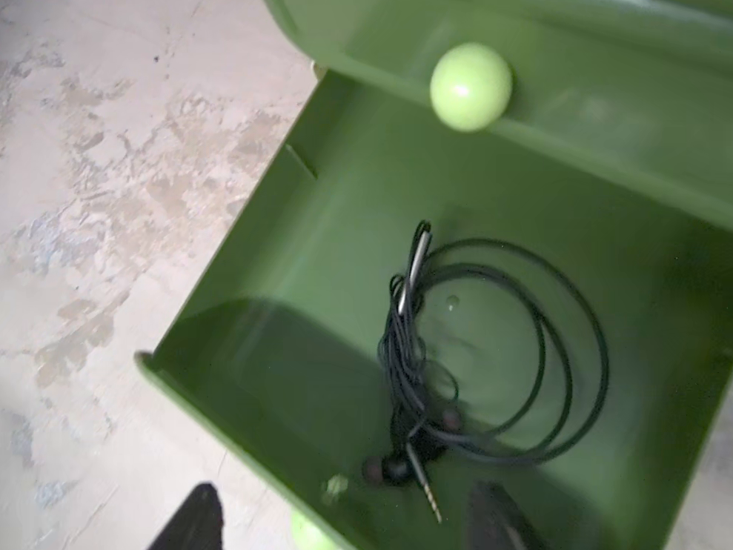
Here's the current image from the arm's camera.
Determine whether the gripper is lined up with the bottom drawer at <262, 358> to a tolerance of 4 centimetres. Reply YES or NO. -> NO.
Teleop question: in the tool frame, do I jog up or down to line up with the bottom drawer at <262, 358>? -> down
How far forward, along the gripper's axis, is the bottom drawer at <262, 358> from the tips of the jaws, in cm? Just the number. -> 14.2
